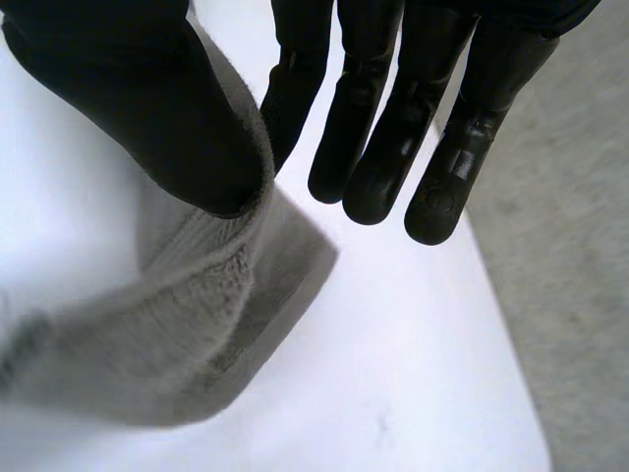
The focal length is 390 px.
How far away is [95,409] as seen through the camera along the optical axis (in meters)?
0.242

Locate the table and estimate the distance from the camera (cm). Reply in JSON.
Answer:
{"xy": [413, 384], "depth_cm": 45.1}

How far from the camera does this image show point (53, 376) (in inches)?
9.17

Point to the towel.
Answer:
(197, 324)

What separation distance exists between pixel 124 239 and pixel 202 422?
14.6 cm

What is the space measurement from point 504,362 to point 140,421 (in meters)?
0.582

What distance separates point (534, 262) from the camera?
640 mm

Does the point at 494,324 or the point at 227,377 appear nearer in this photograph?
the point at 227,377

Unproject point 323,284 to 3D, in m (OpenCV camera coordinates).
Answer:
(0.013, 0.054, 0.404)

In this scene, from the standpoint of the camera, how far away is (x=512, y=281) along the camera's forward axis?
2.191 ft

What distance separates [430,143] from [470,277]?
0.813ft

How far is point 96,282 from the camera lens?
0.862 ft

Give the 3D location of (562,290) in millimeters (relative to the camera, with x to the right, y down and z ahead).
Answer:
(403, 93, 614)

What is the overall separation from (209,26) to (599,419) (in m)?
0.775

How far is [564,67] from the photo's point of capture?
588mm

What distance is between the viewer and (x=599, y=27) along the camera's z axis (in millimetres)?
555

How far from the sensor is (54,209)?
0.260 metres

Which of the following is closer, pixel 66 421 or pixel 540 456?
pixel 66 421

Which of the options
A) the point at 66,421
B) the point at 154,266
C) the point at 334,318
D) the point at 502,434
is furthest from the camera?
the point at 502,434
